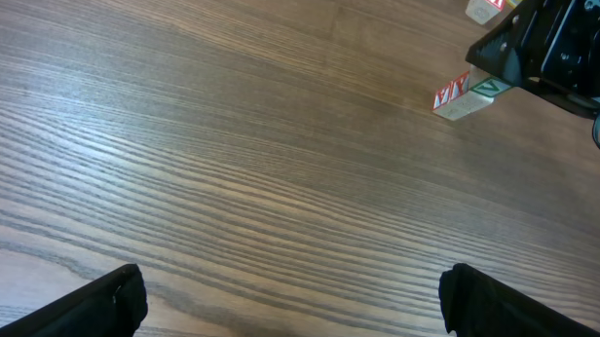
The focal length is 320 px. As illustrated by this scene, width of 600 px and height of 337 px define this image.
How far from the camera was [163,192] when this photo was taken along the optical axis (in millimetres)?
283

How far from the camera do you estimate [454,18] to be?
0.42m

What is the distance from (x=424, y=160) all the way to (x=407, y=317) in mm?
168

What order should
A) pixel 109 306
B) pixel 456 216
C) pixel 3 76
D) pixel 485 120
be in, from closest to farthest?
1. pixel 109 306
2. pixel 3 76
3. pixel 456 216
4. pixel 485 120

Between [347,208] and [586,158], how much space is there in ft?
1.17

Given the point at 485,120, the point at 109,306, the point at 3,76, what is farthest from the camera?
the point at 485,120

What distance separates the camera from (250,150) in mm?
311

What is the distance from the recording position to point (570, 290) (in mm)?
374

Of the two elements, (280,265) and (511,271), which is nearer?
(280,265)

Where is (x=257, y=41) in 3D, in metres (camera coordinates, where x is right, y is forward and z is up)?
(-0.045, 0.337, 0.136)

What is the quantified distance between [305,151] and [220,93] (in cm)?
10.3

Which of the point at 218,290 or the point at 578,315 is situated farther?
the point at 578,315

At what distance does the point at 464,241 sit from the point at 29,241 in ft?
1.36

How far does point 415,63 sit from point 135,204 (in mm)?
343

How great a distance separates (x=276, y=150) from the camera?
318 millimetres

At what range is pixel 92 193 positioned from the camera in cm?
26.9

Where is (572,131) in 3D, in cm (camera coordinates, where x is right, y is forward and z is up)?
(37.1, 42.8, 5.1)

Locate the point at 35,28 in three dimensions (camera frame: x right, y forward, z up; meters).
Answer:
(-0.241, 0.284, 0.128)

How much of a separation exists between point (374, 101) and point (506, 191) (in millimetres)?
195

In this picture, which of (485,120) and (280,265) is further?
(485,120)

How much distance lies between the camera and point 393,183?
34.4 centimetres

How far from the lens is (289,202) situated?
0.31 metres

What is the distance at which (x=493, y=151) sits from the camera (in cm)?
38.7
